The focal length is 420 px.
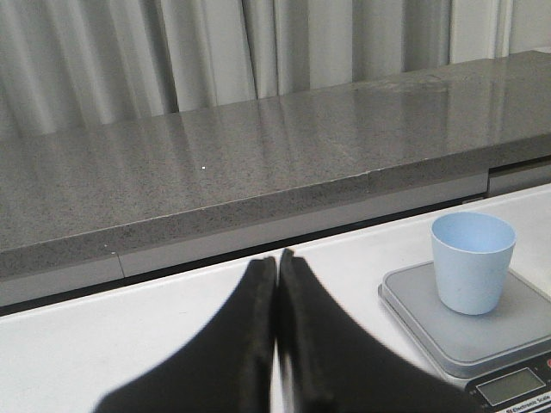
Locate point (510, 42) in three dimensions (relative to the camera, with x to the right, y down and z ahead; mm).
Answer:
(701, -434, 1276)

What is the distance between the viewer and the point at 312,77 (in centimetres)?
123.5

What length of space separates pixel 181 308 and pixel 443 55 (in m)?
1.10

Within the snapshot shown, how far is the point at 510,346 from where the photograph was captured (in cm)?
38.8

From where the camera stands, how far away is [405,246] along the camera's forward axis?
0.61 metres

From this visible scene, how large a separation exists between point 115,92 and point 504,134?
2.935 ft

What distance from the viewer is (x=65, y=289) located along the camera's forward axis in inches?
23.06

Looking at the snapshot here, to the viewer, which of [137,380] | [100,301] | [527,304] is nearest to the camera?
[137,380]

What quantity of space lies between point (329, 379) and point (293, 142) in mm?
734

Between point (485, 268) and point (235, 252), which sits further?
point (235, 252)

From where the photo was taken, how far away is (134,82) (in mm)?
1101

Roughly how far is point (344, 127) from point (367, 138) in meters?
0.08

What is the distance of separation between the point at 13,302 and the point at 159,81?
683 mm

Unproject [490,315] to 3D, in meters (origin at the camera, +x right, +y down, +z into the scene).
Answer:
(0.213, 0.127, 0.423)

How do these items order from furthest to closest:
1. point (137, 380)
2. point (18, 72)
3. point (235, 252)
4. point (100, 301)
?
point (18, 72), point (235, 252), point (100, 301), point (137, 380)

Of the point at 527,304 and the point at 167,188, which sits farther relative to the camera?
the point at 167,188

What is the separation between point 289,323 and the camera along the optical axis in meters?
0.09

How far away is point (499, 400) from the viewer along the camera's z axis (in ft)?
1.18

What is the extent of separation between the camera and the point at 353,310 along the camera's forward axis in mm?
504

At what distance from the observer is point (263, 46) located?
3.679ft

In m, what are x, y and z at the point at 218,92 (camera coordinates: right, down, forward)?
(-0.157, -0.257, 1.146)

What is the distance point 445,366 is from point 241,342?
0.38 meters

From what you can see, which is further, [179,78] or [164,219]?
[179,78]
